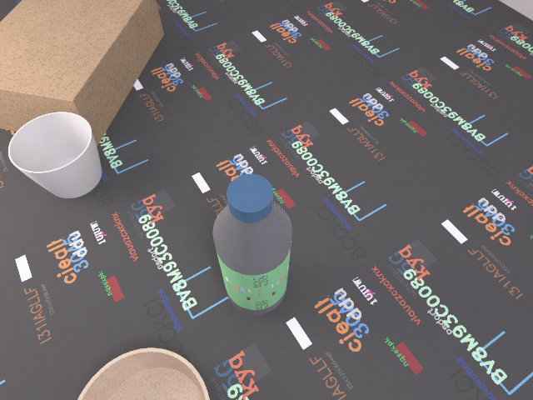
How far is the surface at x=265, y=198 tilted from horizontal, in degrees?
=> 1
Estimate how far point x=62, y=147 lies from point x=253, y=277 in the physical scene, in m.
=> 0.309
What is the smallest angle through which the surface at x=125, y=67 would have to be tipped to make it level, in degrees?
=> 90
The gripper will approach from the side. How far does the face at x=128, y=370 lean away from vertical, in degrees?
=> 10
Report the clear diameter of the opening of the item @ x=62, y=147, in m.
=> 0.081
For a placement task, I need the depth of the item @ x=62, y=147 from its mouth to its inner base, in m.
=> 0.060
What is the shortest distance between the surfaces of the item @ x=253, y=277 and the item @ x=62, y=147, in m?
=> 0.181
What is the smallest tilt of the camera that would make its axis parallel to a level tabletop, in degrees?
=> 57
